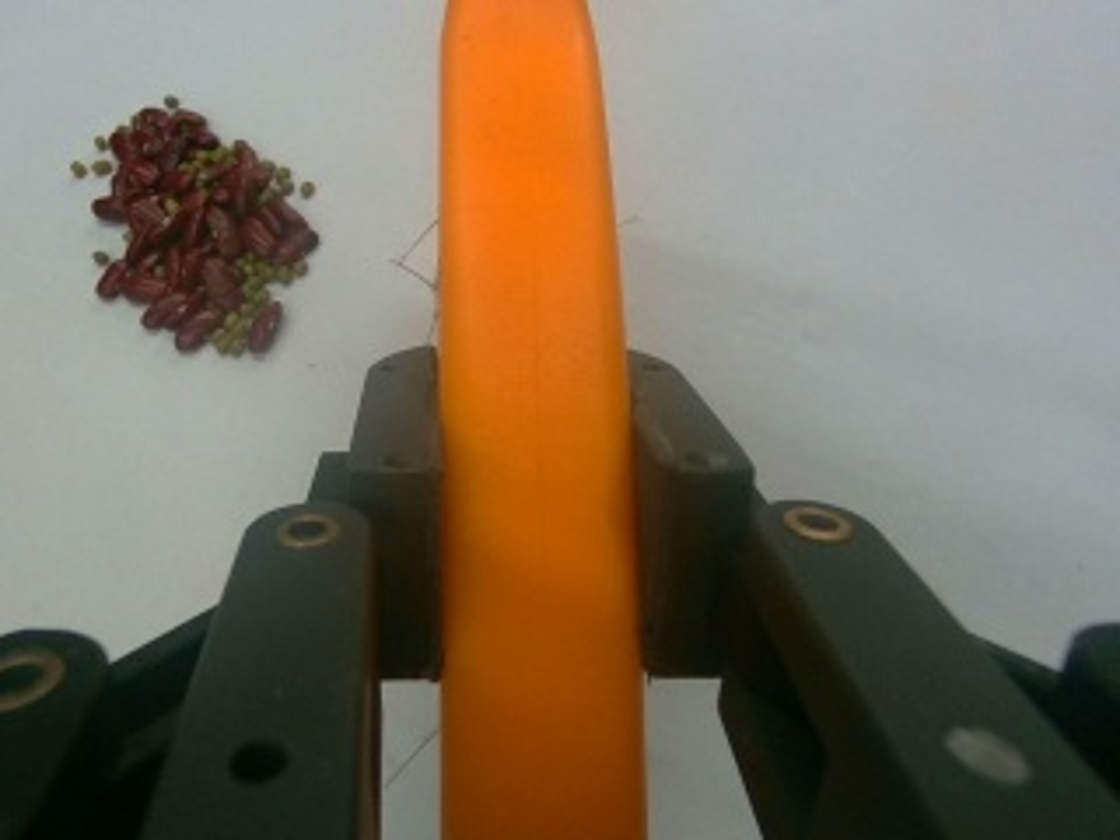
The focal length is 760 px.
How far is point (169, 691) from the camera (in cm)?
6.7
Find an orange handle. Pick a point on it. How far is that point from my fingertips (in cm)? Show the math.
Where the fingertips would meet: at (521, 464), depth ≈ 11.2 cm
Orange handle: at (540, 680), depth ≈ 7.8 cm
Ahead = object depth - fingertip depth = 7.8 - 11.2 = -3.4 cm
Right of the fingertips ≈ -0.1 cm
Down from the fingertips ≈ 2.0 cm
Total distance = √(ahead² + right² + down²) = √((-3.4)² + (-0.1)² + 2.0²) = 3.9 cm
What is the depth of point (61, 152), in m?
0.27
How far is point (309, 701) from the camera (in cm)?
5.2
